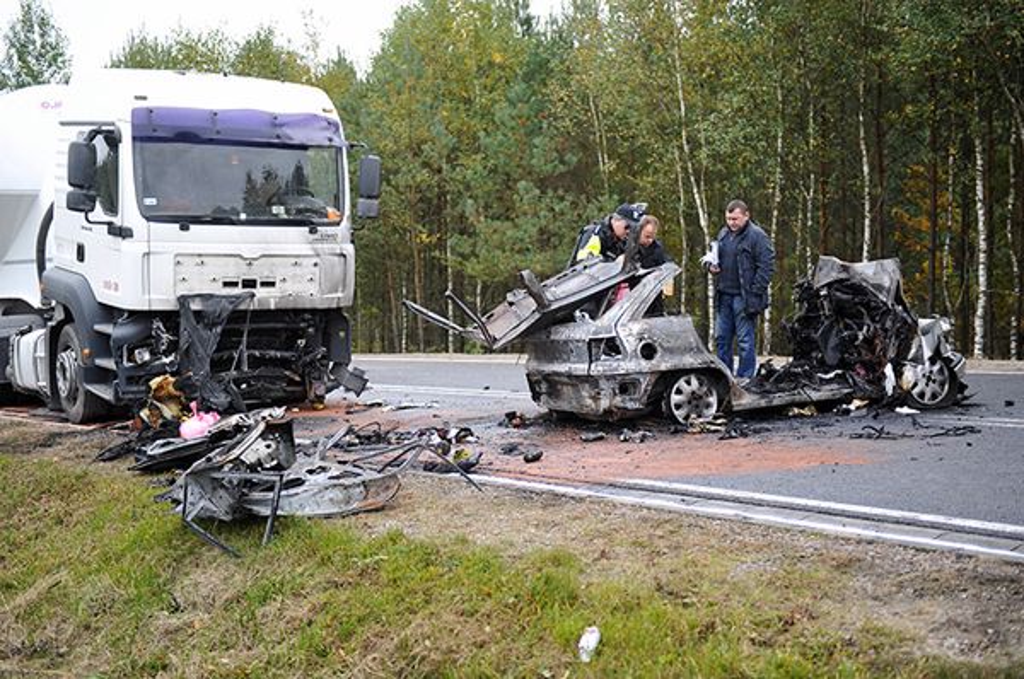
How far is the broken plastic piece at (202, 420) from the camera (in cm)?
848.4
